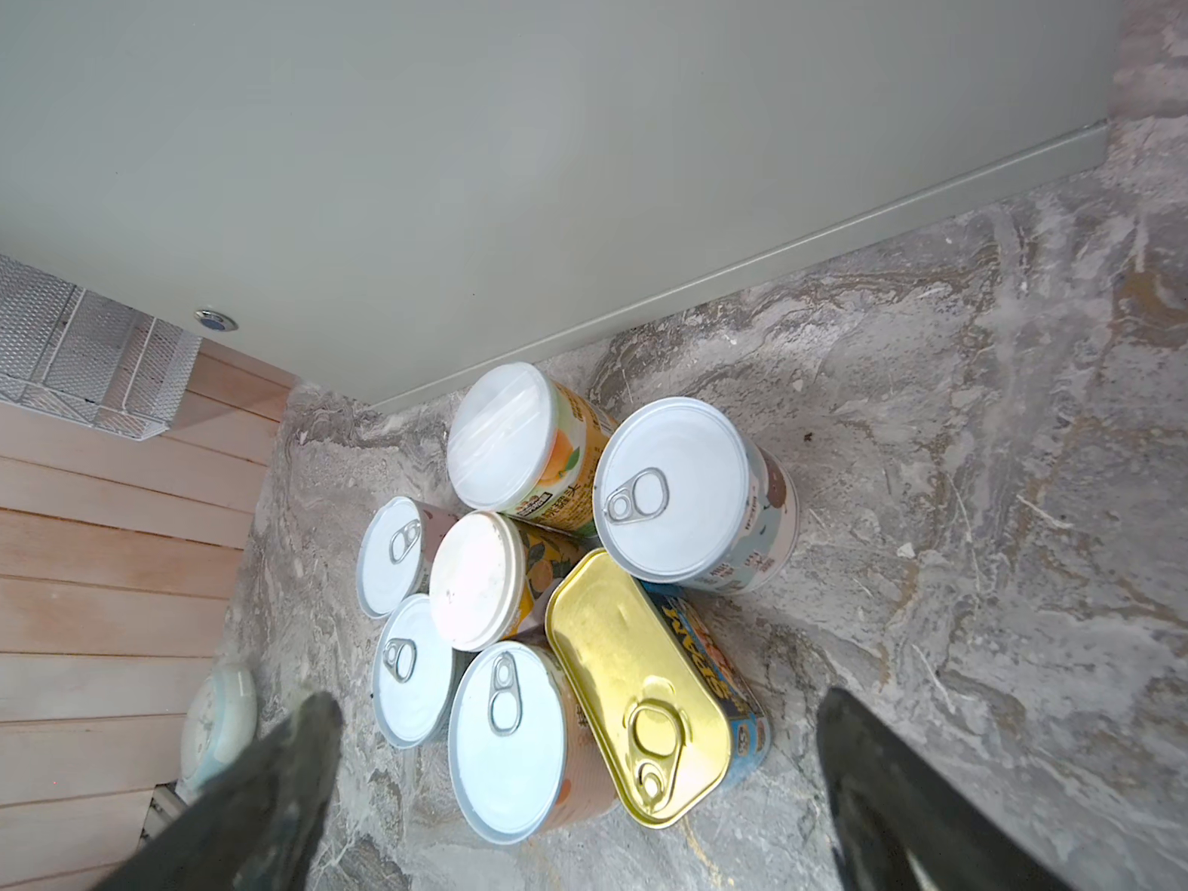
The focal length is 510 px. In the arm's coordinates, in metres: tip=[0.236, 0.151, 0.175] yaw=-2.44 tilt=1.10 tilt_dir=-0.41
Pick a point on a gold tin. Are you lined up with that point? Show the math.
Gold tin: at (676, 716)
Where the gripper would land if lowered vertically: (830, 703)
Error right in the image ≈ -0.044 m
Error up in the image ≈ -0.004 m
Image right, in the arm's axes = (cos(yaw), sin(yaw)) = (cos(-2.44), sin(-2.44)) = (-0.764, -0.645)
Image up, in the arm's axes = (-sin(yaw), cos(yaw)) = (0.645, -0.764)
Move = error right × image right + error up × image up = -0.044 × (-0.764, -0.645) + (-0.004) × (0.645, -0.764) = (0.031, 0.031) m
Goal = tip + move = (0.236, 0.151) + (0.031, 0.031) = (0.267, 0.182) m
Length of the move = √(0.031² + 0.031²) = 0.044 m
Lined up (within 0.02 m)? 0.044 ≥ 0.02, so no
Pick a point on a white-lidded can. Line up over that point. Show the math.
White-lidded can: at (696, 515)
Where the gripper would land if lowered vertically: (830, 703)
Error right in the image ≈ -0.020 m
Error up in the image ≈ 0.064 m
Image right, in the arm's axes = (cos(yaw), sin(yaw)) = (cos(-2.44), sin(-2.44)) = (-0.764, -0.645)
Image up, in the arm's axes = (-sin(yaw), cos(yaw)) = (0.645, -0.764)
Move = error right × image right + error up × image up = -0.020 × (-0.764, -0.645) + 0.064 × (0.645, -0.764) = (0.057, -0.036) m
Goal = tip + move = (0.236, 0.151) + (0.057, -0.036) = (0.293, 0.115) m
Length of the move = √(0.057² + (-0.036)²) = 0.067 m
Lined up before moving (within 0.02 m)? 0.067 ≥ 0.02, so no
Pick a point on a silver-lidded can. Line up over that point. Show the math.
Silver-lidded can: at (420, 666)
Where the gripper would land if lowered vertically: (830, 703)
Error right in the image ≈ -0.195 m
Error up in the image ≈ 0.018 m
Image right, in the arm's axes = (cos(yaw), sin(yaw)) = (cos(-2.44), sin(-2.44)) = (-0.764, -0.645)
Image up, in the arm's axes = (-sin(yaw), cos(yaw)) = (0.645, -0.764)
Move = error right × image right + error up × image up = -0.195 × (-0.764, -0.645) + 0.018 × (0.645, -0.764) = (0.161, 0.112) m
Goal = tip + move = (0.236, 0.151) + (0.161, 0.112) = (0.397, 0.263) m
Length of the move = √(0.161² + 0.112²) = 0.196 m
Lined up before moving (within 0.02 m)? 0.196 ≥ 0.02, so no
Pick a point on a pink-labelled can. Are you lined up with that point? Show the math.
Pink-labelled can: at (405, 534)
Where the gripper would land if lowered vertically: (830, 703)
Error right in the image ≈ -0.225 m
Error up in the image ≈ 0.095 m
Image right, in the arm's axes = (cos(yaw), sin(yaw)) = (cos(-2.44), sin(-2.44)) = (-0.764, -0.645)
Image up, in the arm's axes = (-sin(yaw), cos(yaw)) = (0.645, -0.764)
Move = error right × image right + error up × image up = -0.225 × (-0.764, -0.645) + 0.095 × (0.645, -0.764) = (0.233, 0.073) m
Goal = tip + move = (0.236, 0.151) + (0.233, 0.073) = (0.469, 0.224) m
Length of the move = √(0.233² + 0.073²) = 0.244 m
Lined up (within 0.02 m)? 0.244 ≥ 0.02, so no
